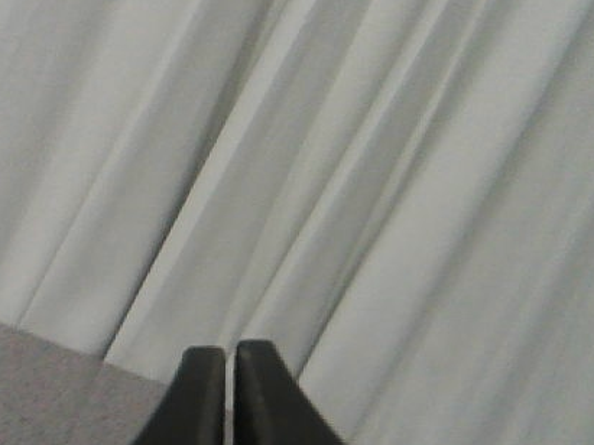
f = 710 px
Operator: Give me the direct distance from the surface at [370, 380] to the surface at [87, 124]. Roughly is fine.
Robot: Estimated: 48 cm.
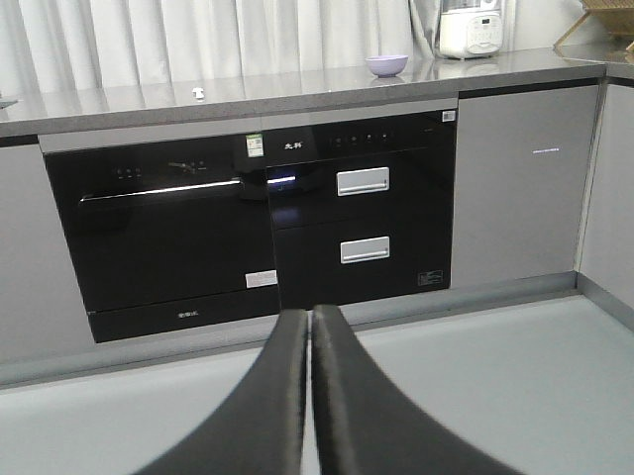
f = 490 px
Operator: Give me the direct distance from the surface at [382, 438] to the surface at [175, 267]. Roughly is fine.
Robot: Estimated: 150 cm.
